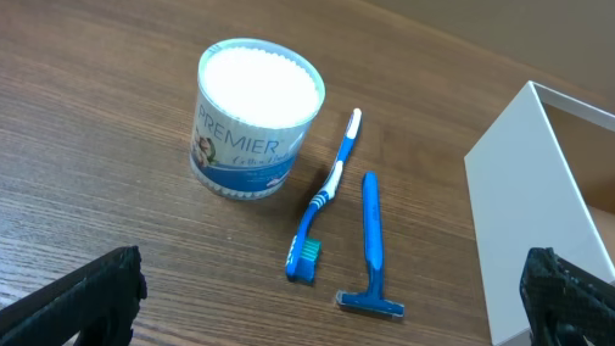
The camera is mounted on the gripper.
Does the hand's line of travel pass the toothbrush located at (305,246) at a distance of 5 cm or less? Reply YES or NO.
NO.

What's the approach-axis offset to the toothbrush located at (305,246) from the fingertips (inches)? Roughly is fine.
5 in forward.

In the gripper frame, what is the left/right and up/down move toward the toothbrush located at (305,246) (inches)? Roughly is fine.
It's 1 in left and 4 in down in the gripper's frame.

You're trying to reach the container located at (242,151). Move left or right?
I'm going with left.

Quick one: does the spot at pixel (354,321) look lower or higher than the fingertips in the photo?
In the photo, the spot at pixel (354,321) appears lower than the fingertips.

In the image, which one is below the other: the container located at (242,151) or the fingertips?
In the image, the fingertips are below the container located at (242,151).

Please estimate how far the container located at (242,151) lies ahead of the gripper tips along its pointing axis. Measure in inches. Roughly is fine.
The container located at (242,151) is 5 in ahead.

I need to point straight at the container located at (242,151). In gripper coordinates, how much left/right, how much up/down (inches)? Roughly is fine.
The in-plane displacement from the gripper axis to the container located at (242,151) amounts to 2 in left and 2 in down.

